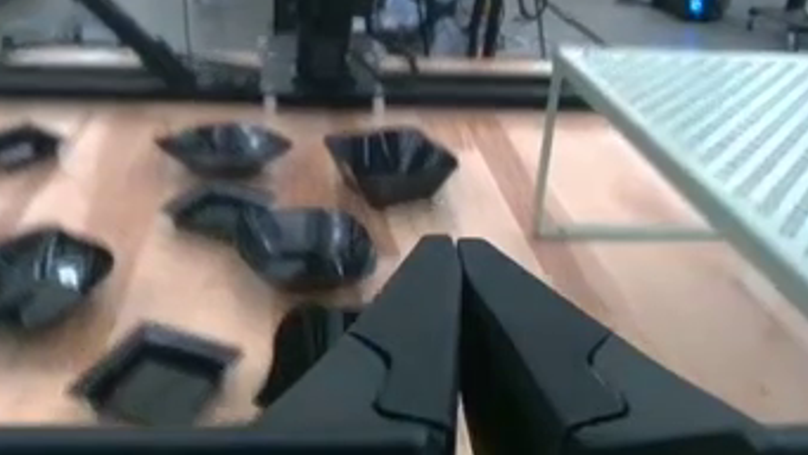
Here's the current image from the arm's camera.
What's the remaining forward stroke to the square black plate at pixel (152, 382)? (Unit: cm)
Close to 21.6 cm.
How far is the glossy black plate at pixel (27, 278) from where the fingertips are? (Unit: cm)
I estimate 39.1 cm.
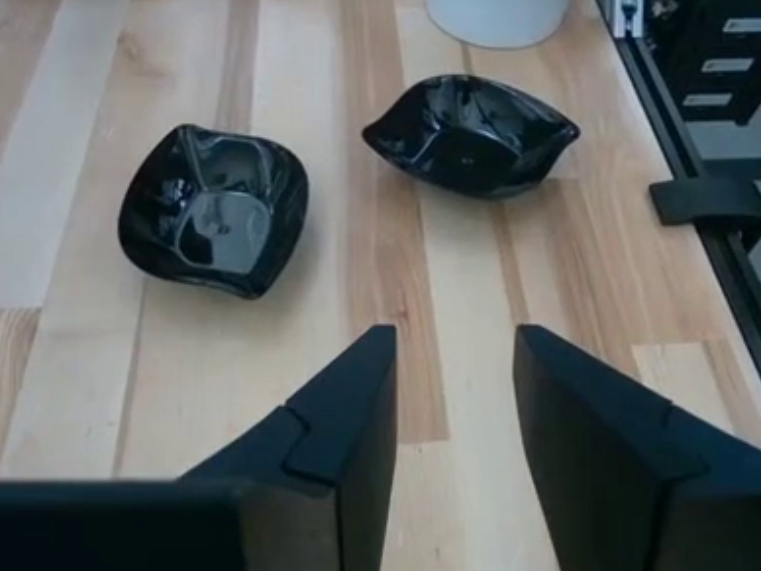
What's the remaining forward stroke to the glossy black wavy-edged mini plate at pixel (212, 212)? (Unit: cm)
Close to 18.8 cm.
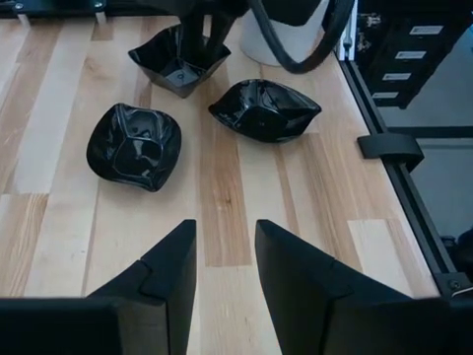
What's the remaining forward stroke to the glossy black wavy-edged mini plate at pixel (134, 146)? (Unit: cm)
Close to 19.2 cm.
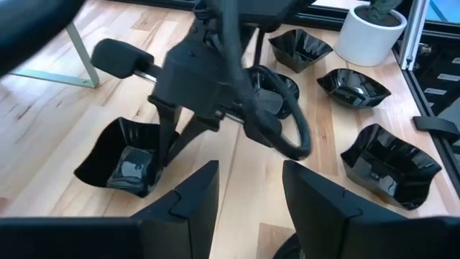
What's the remaining forward stroke to the glossy black wavy-edged mini plate at pixel (390, 167)? (Unit: cm)
Close to 16.8 cm.
